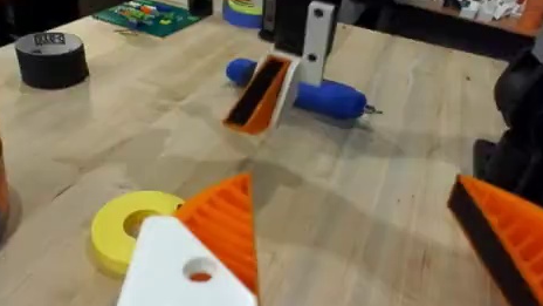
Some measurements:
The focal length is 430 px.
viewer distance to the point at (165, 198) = 394 millimeters
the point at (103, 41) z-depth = 720 millimeters
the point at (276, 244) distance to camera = 388 millimeters
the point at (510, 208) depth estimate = 185 millimeters
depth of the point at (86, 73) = 603 millimeters
